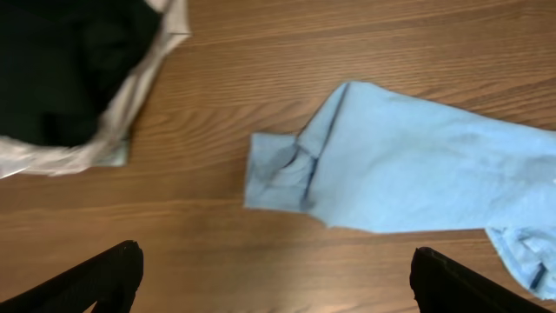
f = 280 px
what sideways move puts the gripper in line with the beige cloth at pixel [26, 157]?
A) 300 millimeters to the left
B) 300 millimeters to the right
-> A)
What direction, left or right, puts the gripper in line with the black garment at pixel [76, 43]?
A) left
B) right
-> A)
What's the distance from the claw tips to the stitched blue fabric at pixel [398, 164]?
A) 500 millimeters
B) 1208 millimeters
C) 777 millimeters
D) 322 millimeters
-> D)
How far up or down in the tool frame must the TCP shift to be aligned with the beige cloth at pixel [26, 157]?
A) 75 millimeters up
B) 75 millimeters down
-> B)
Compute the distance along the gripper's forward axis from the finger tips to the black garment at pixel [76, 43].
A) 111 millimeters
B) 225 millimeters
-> B)
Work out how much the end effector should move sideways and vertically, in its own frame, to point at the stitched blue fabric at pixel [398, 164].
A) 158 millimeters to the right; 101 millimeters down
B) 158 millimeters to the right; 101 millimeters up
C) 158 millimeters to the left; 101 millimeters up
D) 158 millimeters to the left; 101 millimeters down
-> A)
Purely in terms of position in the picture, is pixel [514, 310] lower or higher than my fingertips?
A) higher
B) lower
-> B)
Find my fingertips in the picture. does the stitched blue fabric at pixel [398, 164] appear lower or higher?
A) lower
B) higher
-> B)
